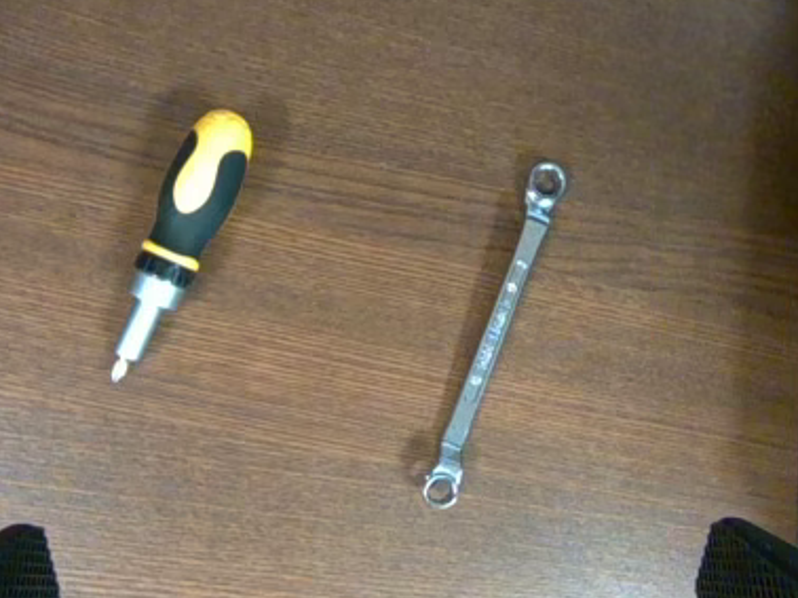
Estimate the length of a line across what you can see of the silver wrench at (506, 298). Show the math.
Actual span ≈ 16.9 cm
Edges: (436, 505), (553, 163)
Span in pixels = √((553 - 436)² + (505 - 163)²) = 361 px
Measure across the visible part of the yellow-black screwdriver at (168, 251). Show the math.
Actual span ≈ 12.0 cm
Edges: (110, 370), (237, 115)
Span in pixels = √((237 - 110)² + (370 - 115)²) = 285 px
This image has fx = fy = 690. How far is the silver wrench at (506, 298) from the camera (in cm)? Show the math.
Depth = focal length · actual span / span in pixels = 690 · 16.9 / 361 = 32.3 cm
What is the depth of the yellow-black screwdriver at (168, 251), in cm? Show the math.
Depth = focal length · actual span / span in pixels = 690 · 12.0 / 285 = 29.1 cm
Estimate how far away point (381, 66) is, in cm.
32.1
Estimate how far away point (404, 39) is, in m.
0.324
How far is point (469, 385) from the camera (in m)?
0.309
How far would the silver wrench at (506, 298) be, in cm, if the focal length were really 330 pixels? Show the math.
Depth = focal length · actual span / span in pixels = 330 · 16.9 / 361 = 15.4 cm
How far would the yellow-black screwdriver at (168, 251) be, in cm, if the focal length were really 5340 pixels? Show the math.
Depth = focal length · actual span / span in pixels = 5340 · 12.0 / 285 = 224.8 cm
